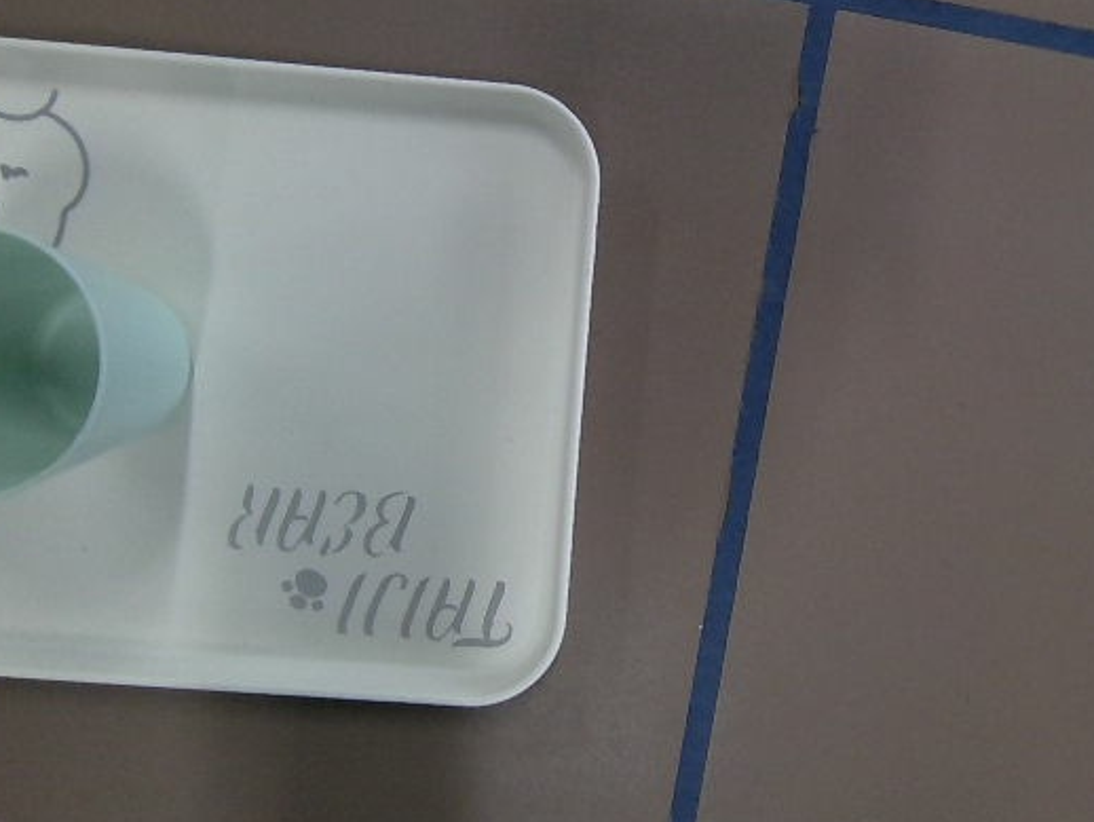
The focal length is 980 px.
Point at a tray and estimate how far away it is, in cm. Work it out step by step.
Pixel: (345, 525)
Edge pixels: (246, 690), (288, 66)
Span in the image = sqrt((288 - 246)^2 + (690 - 66)^2) = 625 px
True span: about 22.4 cm
Distance from the camera = focal length * true span / span in the image = 980 * 22.4 / 625 = 35.1 cm
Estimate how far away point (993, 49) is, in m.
0.37
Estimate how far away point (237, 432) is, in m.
0.35
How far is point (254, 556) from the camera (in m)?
0.35
